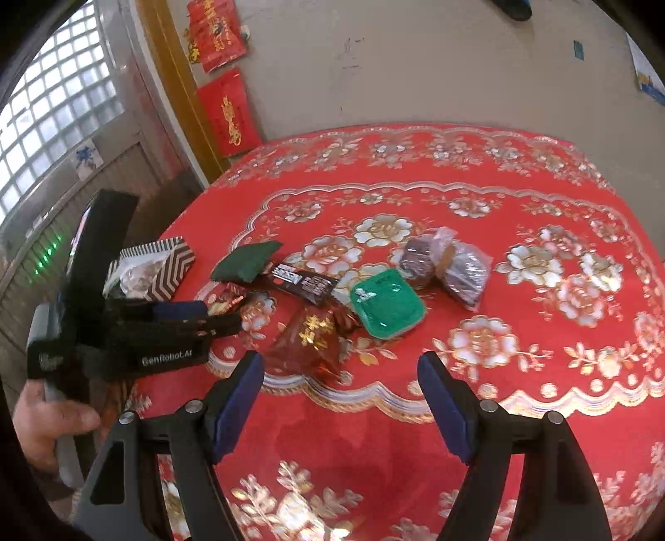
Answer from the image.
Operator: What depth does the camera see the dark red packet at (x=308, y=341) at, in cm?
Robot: 15.6 cm.
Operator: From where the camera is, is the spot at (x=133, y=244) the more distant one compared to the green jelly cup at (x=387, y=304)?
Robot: Yes.
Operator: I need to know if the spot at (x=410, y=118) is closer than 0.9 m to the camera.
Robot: Yes.
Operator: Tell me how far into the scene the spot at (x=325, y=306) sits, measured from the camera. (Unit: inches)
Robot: 6.7 in.
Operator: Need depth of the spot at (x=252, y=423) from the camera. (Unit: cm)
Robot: 15.8 cm.
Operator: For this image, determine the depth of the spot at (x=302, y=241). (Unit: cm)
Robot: 27.4 cm.
